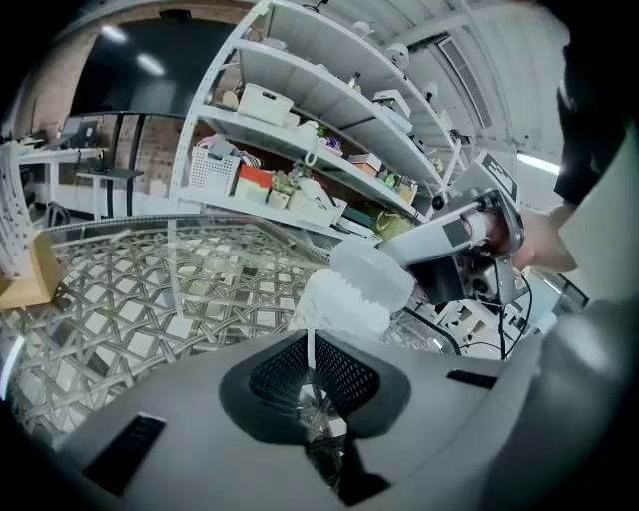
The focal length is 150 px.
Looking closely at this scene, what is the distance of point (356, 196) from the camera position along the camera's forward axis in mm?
1645

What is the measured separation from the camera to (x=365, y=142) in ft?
3.859

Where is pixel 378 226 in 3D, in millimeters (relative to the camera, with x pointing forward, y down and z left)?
(1400, -296, -610)

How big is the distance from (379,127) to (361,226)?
754 mm

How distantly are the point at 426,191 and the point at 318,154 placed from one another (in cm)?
145.9

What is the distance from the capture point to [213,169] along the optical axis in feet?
2.001

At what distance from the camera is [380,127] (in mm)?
811

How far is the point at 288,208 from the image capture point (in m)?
0.978

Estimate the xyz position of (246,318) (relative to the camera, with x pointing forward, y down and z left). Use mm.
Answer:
(159, 74, 83)

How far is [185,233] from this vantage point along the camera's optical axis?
0.237 meters

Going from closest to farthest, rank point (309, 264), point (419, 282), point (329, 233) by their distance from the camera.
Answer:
point (419, 282)
point (309, 264)
point (329, 233)

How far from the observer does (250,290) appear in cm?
19.9

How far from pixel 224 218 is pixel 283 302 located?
291mm

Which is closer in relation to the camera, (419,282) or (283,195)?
(419,282)

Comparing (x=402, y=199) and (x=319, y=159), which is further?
(x=402, y=199)

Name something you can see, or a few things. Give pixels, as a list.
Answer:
- clear cotton swab container (334,304)
- white lid (371,274)

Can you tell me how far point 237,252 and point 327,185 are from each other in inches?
55.94

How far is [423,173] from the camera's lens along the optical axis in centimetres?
117.3
